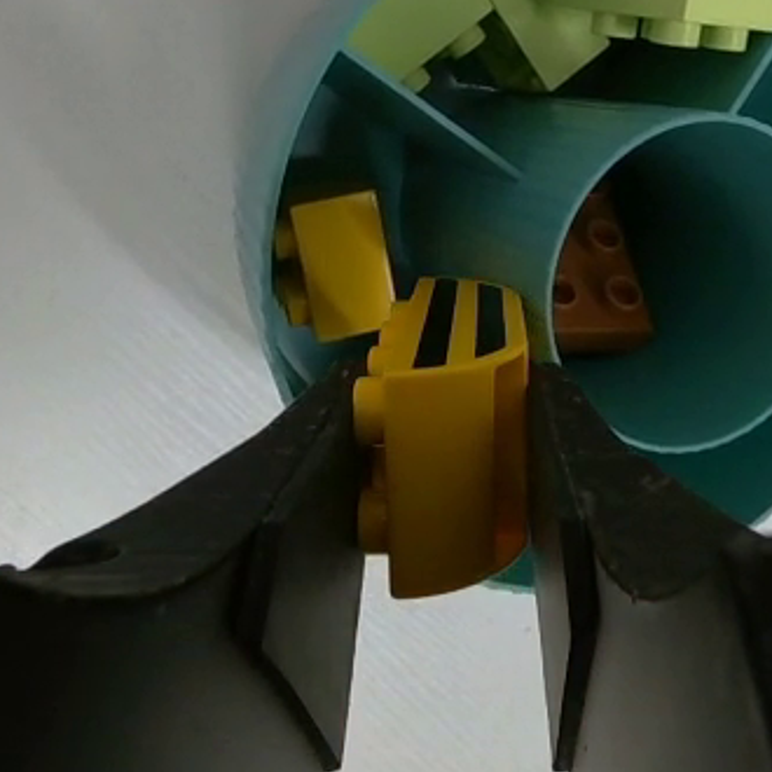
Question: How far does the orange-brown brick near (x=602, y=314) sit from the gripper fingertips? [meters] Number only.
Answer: 0.064

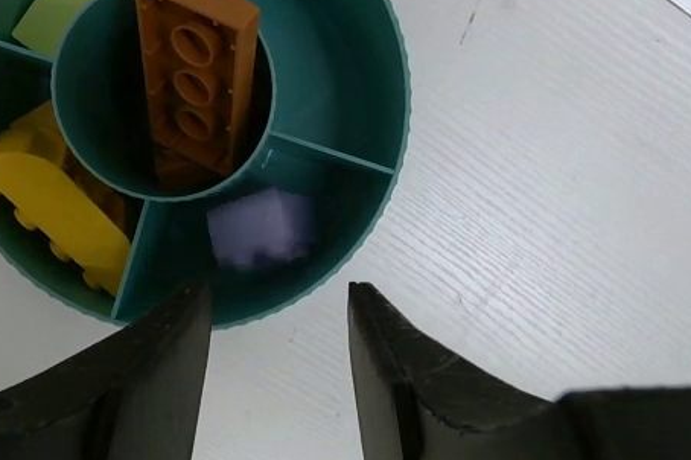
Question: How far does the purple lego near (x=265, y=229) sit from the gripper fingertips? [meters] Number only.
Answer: 0.074

